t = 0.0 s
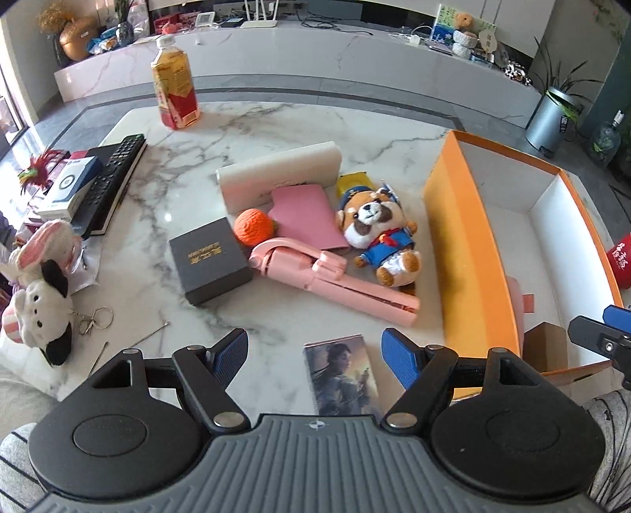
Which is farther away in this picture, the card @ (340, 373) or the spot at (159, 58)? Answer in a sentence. Of the card @ (340, 373) and the spot at (159, 58), the one sitting further away is the spot at (159, 58).
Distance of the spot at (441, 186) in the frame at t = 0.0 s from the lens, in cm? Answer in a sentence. The depth of the spot at (441, 186) in the frame at t = 0.0 s is 32.4 centimetres.
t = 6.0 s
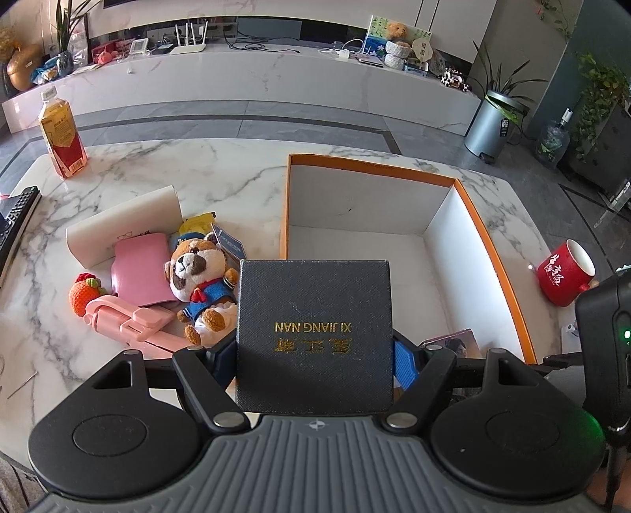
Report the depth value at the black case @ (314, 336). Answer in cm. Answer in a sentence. The camera is separated from the black case @ (314, 336) by 11.2 centimetres.
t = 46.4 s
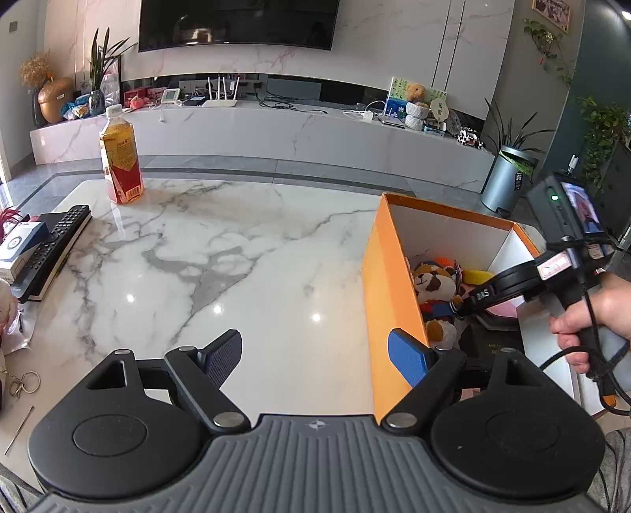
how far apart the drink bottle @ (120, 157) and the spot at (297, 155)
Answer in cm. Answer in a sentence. The vector from the drink bottle @ (120, 157) to the spot at (297, 155) has a length of 128.6 centimetres.
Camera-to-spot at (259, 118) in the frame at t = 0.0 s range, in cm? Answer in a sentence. The camera sees the spot at (259, 118) in the frame at t = 0.0 s at a depth of 46.7 centimetres.
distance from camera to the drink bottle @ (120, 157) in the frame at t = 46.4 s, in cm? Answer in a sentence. The camera is separated from the drink bottle @ (120, 157) in the frame at t = 46.4 s by 38.5 centimetres.
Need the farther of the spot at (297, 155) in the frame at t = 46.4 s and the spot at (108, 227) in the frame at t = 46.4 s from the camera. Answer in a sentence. Of the spot at (297, 155) in the frame at t = 46.4 s and the spot at (108, 227) in the frame at t = 46.4 s, the camera is farther from the spot at (297, 155) in the frame at t = 46.4 s.
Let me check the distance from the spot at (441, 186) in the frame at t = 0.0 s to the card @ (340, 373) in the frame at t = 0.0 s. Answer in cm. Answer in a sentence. distance from the spot at (441, 186) in the frame at t = 0.0 s to the card @ (340, 373) in the frame at t = 0.0 s is roughly 24.7 centimetres
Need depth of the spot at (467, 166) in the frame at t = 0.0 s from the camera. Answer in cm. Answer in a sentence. Looking through the camera, the spot at (467, 166) in the frame at t = 0.0 s is about 25.7 centimetres away.
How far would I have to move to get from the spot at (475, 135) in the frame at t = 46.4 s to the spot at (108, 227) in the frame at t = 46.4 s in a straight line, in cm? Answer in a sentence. Measured point to point, the spot at (475, 135) in the frame at t = 46.4 s and the spot at (108, 227) in the frame at t = 46.4 s are 192.7 centimetres apart.
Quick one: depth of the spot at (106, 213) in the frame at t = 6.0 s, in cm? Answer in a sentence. The spot at (106, 213) in the frame at t = 6.0 s has a depth from the camera of 27.5 centimetres.
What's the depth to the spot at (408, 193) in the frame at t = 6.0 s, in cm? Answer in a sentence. The spot at (408, 193) in the frame at t = 6.0 s appears at a camera distance of 33.5 centimetres.
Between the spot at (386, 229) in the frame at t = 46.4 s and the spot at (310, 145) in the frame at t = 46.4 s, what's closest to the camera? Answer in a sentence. In the depth comparison of the spot at (386, 229) in the frame at t = 46.4 s and the spot at (310, 145) in the frame at t = 46.4 s, the closer one is the spot at (386, 229) in the frame at t = 46.4 s.
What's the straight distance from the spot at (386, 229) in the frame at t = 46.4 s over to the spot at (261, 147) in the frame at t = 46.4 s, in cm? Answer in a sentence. The direct distance between the spot at (386, 229) in the frame at t = 46.4 s and the spot at (261, 147) in the frame at t = 46.4 s works out to 143.5 centimetres.
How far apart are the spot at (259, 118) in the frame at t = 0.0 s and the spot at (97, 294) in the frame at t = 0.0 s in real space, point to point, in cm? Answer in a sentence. The vector from the spot at (259, 118) in the frame at t = 0.0 s to the spot at (97, 294) in the frame at t = 0.0 s has a length of 38.2 centimetres.
